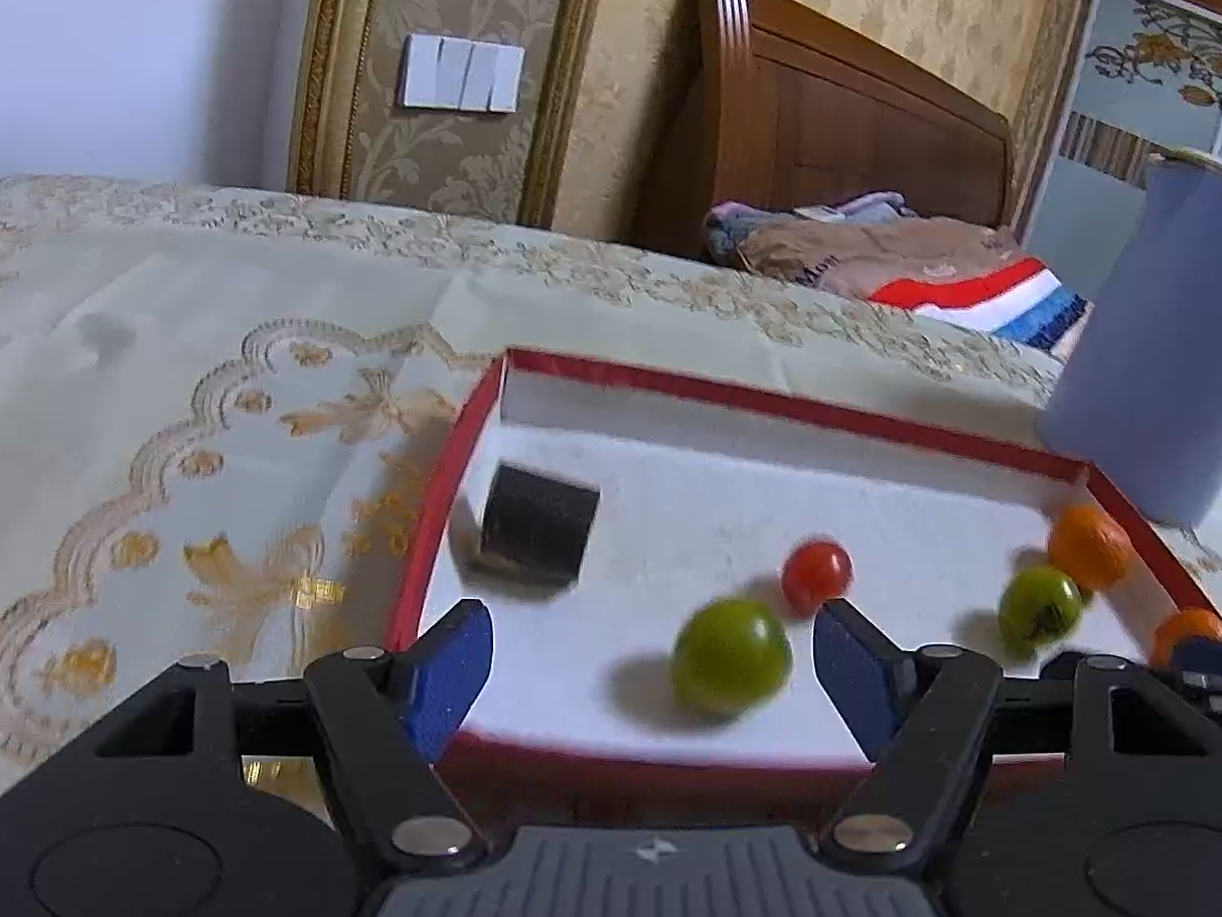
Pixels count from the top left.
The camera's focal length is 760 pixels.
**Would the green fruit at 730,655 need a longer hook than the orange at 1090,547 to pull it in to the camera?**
no

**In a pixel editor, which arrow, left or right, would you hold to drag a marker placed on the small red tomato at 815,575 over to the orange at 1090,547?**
right

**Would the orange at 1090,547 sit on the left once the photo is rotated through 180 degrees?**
yes

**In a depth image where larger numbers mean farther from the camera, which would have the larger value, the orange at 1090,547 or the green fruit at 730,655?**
the orange

